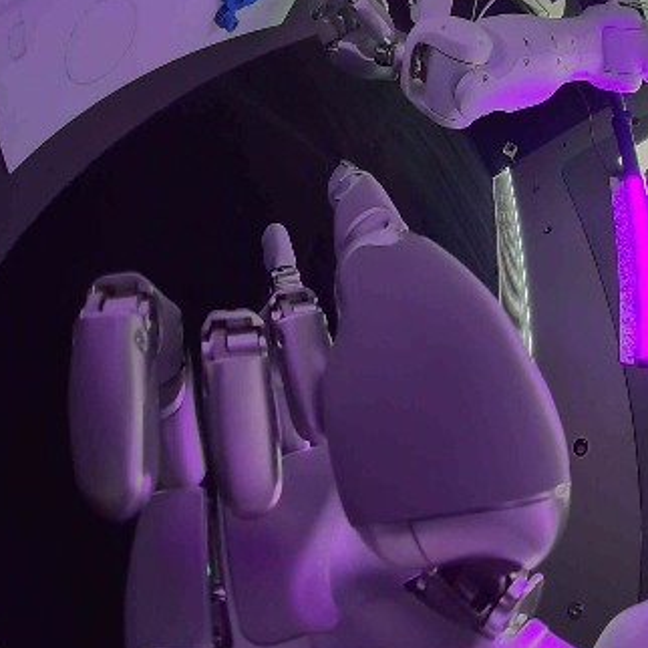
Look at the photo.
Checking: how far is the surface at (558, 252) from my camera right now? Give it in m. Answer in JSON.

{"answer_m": 1.407}

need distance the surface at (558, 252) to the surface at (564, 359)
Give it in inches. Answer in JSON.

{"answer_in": 29.0}

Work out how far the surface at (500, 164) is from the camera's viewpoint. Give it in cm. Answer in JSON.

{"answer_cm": 231.5}

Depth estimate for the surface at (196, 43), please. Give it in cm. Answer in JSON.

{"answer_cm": 20.8}

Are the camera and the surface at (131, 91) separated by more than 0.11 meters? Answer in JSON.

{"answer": true}

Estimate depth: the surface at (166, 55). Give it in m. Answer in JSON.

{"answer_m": 0.186}

